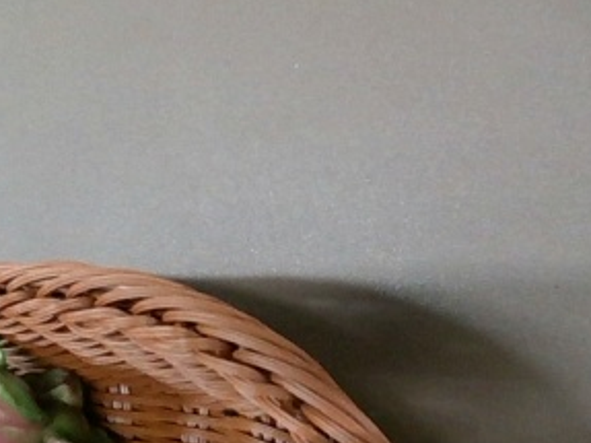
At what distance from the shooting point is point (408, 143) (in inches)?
9.44

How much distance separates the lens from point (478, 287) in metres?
0.225

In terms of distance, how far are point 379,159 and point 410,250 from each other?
0.030 m

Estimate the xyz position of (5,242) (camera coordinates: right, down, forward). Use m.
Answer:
(-0.118, 0.009, 0.332)

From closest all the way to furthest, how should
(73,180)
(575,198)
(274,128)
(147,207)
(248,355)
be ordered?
1. (248,355)
2. (575,198)
3. (274,128)
4. (147,207)
5. (73,180)

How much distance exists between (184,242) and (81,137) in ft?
0.215

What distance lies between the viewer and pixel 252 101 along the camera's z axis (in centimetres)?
27.1

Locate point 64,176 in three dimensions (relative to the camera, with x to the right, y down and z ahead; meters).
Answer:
(-0.089, -0.017, 0.316)

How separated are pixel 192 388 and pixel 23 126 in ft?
0.470

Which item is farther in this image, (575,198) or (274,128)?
(274,128)

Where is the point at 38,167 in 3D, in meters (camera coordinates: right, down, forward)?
(-0.102, -0.021, 0.324)

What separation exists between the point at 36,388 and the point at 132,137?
9.6cm

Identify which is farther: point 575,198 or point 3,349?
point 3,349

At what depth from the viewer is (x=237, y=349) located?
0.190 metres

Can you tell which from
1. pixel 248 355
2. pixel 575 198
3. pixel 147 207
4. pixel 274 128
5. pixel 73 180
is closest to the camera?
pixel 248 355

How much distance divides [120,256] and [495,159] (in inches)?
5.70

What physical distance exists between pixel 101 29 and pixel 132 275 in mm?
135

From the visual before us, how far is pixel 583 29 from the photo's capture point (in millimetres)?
215

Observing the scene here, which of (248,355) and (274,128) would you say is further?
(274,128)

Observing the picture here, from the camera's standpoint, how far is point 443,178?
0.764 feet

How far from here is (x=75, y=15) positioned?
31.8cm

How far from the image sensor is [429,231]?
9.23 inches

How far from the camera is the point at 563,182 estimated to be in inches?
8.44
